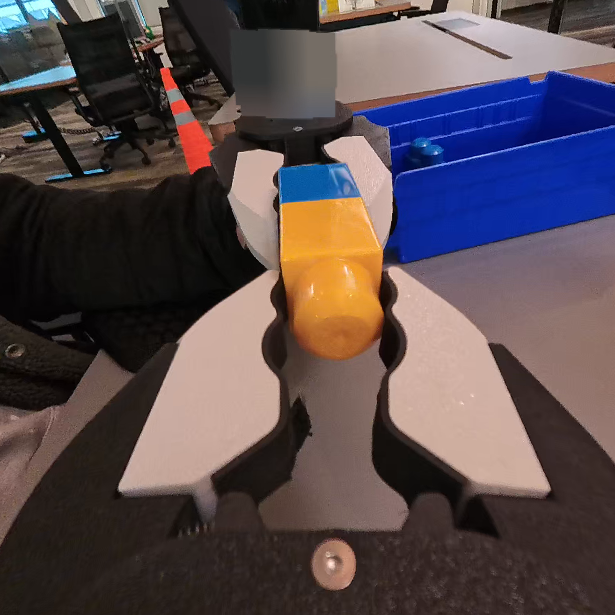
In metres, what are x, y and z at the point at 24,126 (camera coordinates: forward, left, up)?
(4.791, 3.388, 2.205)

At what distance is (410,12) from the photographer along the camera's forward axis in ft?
8.303

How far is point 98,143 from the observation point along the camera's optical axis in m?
3.681

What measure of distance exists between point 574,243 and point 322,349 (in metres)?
0.367

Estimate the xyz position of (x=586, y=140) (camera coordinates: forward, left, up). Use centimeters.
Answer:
(30.3, -24.1, 14.4)

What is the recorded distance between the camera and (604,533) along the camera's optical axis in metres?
0.054

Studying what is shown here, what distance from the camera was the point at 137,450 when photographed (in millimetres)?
71

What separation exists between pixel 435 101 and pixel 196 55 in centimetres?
418.9

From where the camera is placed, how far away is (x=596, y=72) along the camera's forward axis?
0.590 metres

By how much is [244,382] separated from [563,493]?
62 mm

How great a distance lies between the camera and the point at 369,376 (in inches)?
11.23

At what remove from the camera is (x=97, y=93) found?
2.851 m

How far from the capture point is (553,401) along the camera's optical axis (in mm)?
74

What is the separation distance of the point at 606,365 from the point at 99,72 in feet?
11.831

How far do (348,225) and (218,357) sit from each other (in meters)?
0.061

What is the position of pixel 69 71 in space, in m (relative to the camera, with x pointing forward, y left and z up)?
(2.963, 1.782, 1.791)

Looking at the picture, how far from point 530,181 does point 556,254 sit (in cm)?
7.6

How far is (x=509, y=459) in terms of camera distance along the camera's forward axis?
65 millimetres
